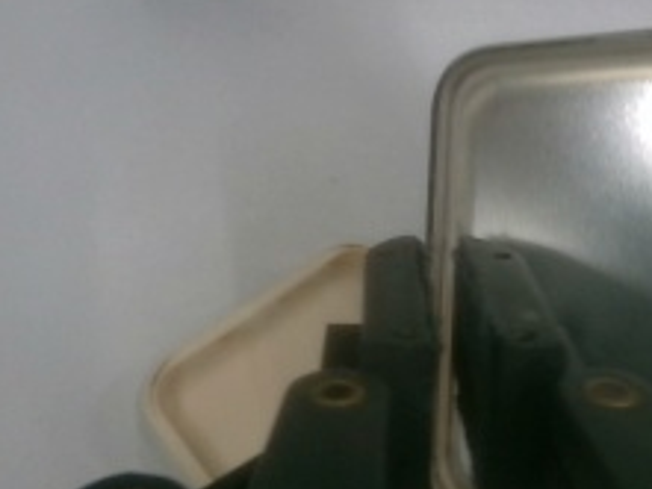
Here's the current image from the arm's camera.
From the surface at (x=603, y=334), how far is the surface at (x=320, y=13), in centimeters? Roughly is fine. 18 centimeters.
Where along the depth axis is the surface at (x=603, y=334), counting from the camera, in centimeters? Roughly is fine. 11 centimeters.
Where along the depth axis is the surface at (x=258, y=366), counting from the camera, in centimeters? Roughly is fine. 18 centimeters.
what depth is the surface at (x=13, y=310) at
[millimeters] 186 millimeters.
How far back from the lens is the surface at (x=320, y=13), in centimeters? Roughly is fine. 25 centimeters.
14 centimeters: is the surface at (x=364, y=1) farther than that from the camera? Yes.
